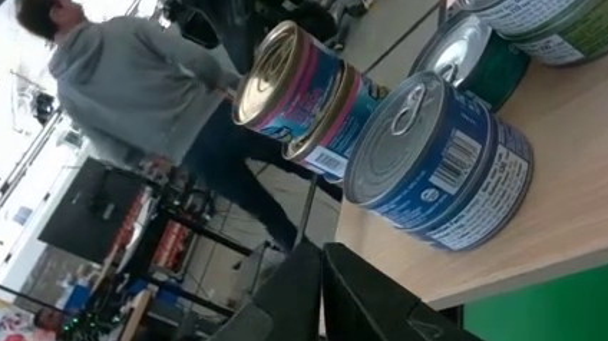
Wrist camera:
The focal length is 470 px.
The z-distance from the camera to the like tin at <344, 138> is 0.333 m.
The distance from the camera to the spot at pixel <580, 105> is 0.241 m.
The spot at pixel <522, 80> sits 0.291 m from the camera.
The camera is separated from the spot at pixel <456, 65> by 0.302 m.
